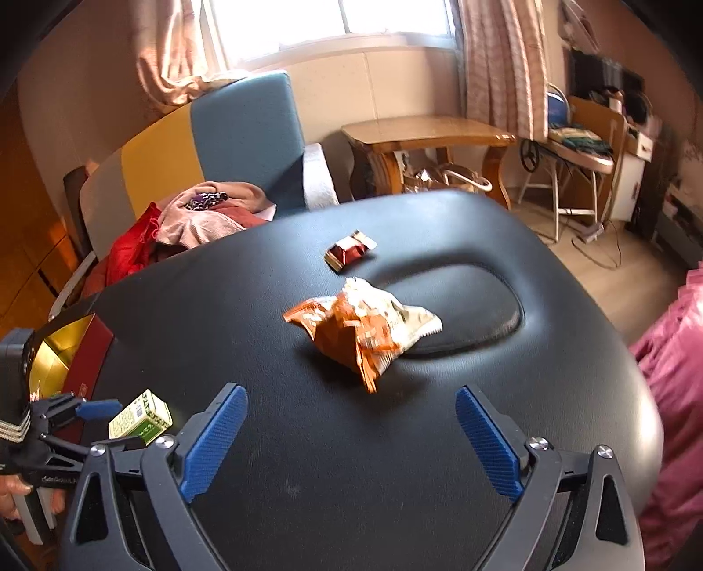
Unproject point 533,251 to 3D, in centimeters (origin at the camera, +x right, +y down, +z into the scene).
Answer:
(24.7, -7.7, 29.8)

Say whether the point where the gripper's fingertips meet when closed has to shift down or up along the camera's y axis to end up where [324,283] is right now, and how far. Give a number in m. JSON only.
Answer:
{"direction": "up", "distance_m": 0.065}

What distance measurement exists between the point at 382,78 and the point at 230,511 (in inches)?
56.65

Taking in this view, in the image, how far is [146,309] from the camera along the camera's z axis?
14.11 inches

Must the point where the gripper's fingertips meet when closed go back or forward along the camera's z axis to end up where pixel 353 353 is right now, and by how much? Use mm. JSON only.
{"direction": "forward", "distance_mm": 69}

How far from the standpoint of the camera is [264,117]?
2.424 feet

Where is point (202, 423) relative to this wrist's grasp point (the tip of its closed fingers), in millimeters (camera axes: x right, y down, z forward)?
(-53, 4, -50)

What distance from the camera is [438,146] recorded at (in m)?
0.66

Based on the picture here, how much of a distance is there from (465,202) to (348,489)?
437 mm

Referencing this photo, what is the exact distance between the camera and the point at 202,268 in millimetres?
401

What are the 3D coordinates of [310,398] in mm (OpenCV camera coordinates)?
(-33, 76, 218)

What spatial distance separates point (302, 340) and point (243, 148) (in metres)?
0.86

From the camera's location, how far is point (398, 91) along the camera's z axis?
94.8 centimetres

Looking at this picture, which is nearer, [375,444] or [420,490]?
[420,490]

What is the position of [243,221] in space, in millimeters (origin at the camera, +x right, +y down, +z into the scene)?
(-252, -206, 582)

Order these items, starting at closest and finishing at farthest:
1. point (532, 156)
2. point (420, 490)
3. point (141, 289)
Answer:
point (420, 490), point (141, 289), point (532, 156)

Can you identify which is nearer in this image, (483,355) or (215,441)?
(215,441)

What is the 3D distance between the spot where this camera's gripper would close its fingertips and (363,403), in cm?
8.8

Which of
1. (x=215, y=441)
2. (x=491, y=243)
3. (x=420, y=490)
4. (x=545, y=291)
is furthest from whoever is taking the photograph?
(x=491, y=243)

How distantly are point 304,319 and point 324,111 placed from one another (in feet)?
3.86

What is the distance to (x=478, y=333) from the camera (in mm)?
233

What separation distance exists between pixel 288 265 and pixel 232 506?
0.961ft

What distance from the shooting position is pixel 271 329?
0.919 ft

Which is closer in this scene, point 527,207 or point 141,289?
point 141,289

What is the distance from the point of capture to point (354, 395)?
214 millimetres

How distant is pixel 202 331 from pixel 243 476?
0.620 ft

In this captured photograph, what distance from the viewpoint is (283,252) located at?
0.38 metres
